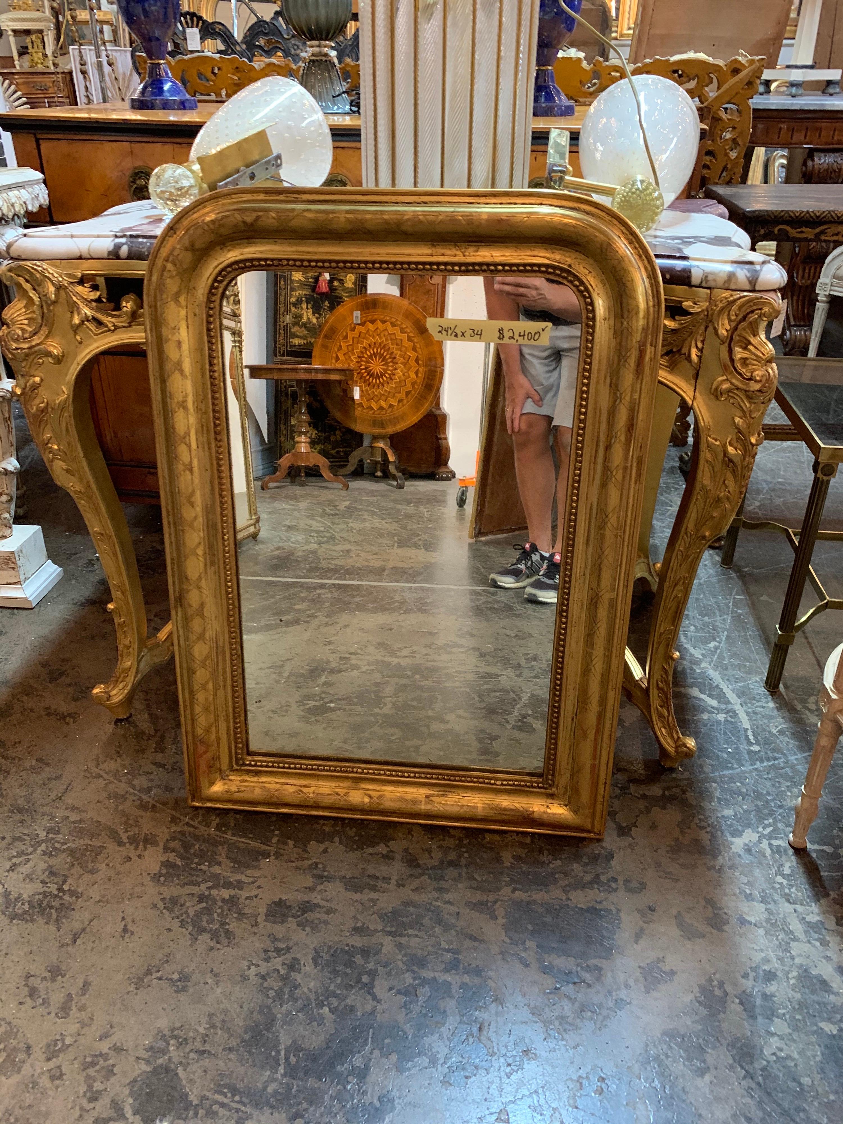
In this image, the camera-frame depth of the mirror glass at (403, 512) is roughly 5.6 ft.
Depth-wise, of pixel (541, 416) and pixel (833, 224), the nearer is pixel (541, 416).
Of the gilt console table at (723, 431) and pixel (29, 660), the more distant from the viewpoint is pixel (29, 660).
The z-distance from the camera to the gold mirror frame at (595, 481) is 5.1 ft.
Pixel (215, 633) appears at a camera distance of 5.5 ft.
